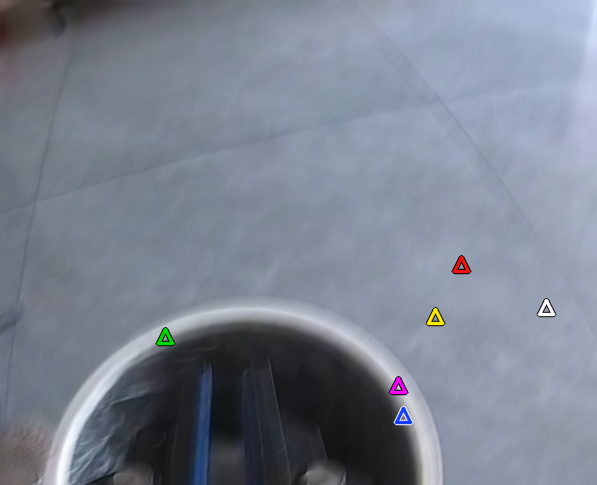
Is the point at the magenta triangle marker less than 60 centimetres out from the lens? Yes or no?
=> Yes.
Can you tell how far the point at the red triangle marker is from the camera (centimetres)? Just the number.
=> 65.7
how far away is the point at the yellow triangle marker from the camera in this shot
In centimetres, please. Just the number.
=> 61.0
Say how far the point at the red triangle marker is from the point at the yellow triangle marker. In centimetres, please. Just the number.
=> 9.1
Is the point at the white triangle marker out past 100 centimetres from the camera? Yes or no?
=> No.
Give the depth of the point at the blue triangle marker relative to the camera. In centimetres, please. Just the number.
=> 27.8
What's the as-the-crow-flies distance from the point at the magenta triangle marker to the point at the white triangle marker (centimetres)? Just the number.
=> 41.0
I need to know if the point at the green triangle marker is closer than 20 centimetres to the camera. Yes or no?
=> No.
